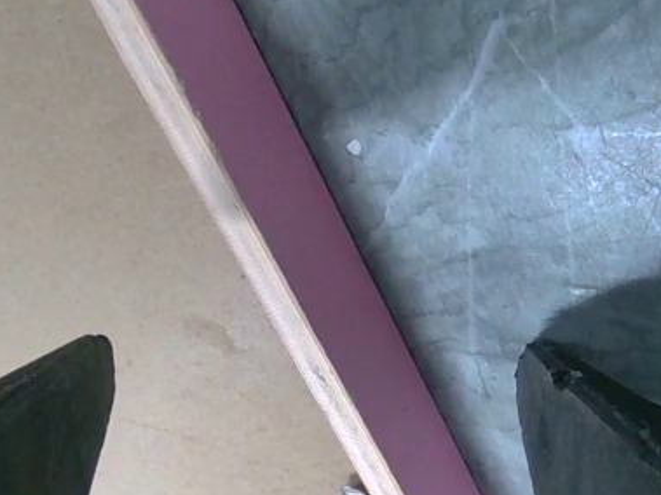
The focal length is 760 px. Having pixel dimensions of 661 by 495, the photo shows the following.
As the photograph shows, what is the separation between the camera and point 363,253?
0.562 ft

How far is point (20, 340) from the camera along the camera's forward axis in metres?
0.239

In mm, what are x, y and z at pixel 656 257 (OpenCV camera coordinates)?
(51, 2, 117)

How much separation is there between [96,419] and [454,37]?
0.092 meters

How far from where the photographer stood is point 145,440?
0.239 m

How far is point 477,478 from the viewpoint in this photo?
7.61 inches

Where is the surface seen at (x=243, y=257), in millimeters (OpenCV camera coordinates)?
(-19, 2, 163)

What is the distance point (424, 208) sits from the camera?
14.8 cm

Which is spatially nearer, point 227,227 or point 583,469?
point 583,469

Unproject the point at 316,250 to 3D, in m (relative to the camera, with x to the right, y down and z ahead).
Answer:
(-0.003, 0.001, 0.158)

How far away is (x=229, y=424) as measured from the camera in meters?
0.209

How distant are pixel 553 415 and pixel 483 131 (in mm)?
48

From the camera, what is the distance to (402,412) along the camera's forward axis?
170mm

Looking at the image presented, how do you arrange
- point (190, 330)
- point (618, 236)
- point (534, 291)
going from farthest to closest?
point (190, 330) > point (534, 291) > point (618, 236)

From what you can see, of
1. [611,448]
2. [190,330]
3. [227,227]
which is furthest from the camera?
[190,330]

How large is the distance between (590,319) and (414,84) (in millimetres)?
52

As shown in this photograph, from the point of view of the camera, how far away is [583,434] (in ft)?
0.349

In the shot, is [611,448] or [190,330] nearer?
[611,448]

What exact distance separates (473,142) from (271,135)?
0.042 m

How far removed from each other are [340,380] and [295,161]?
0.156ft

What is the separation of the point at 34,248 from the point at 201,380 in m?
0.059

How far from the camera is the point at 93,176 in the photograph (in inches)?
7.09

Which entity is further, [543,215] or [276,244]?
[276,244]
